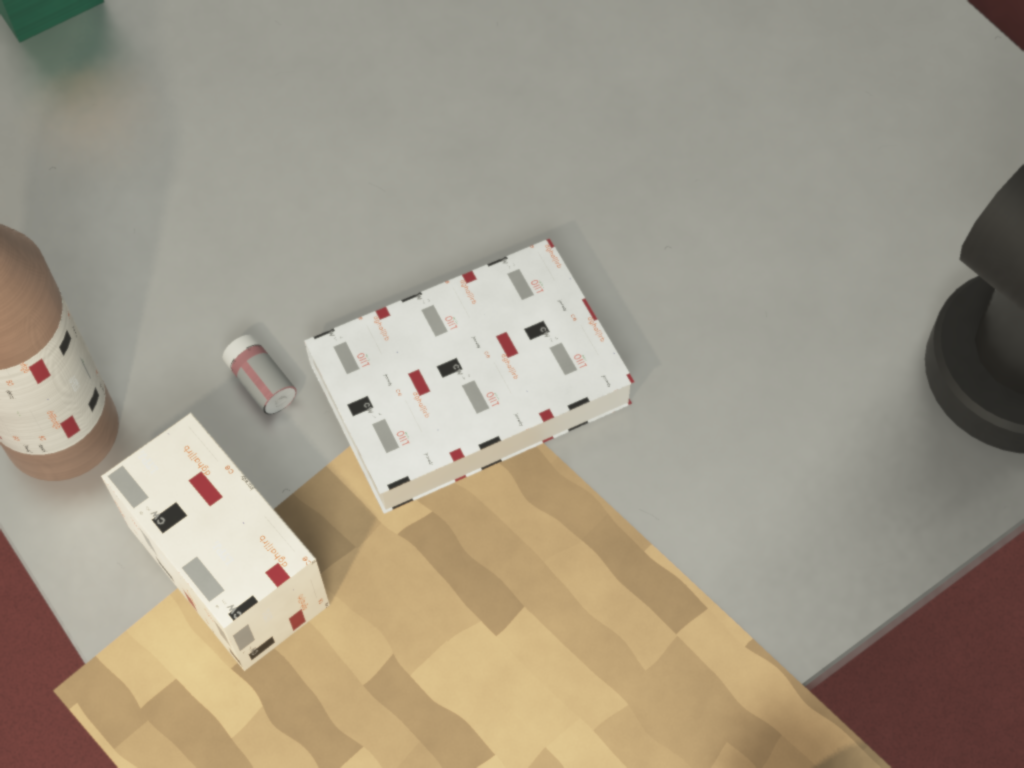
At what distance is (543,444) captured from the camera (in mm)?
1092

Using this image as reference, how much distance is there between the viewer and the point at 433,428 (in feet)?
3.490

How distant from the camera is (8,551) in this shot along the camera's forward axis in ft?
5.938

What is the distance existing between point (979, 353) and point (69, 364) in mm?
573

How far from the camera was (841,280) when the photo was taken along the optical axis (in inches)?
45.28

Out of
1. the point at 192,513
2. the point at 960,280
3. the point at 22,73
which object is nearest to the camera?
the point at 192,513

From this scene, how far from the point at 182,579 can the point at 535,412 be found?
24.7 cm

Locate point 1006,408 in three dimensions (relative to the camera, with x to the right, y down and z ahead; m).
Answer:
(0.316, 0.016, 1.063)

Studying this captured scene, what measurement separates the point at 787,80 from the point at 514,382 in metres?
0.338

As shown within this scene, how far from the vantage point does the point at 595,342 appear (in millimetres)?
1092

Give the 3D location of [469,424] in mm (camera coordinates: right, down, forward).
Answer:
(-27, 26, 1065)

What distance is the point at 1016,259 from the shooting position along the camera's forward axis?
962 mm

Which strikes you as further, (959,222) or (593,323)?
(959,222)

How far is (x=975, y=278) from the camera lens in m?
1.112

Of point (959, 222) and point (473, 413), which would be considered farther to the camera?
point (959, 222)

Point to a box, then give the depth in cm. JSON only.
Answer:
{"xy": [218, 540], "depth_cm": 97.8}

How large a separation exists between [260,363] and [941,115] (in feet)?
1.726

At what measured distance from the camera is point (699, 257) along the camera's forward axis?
3.806ft
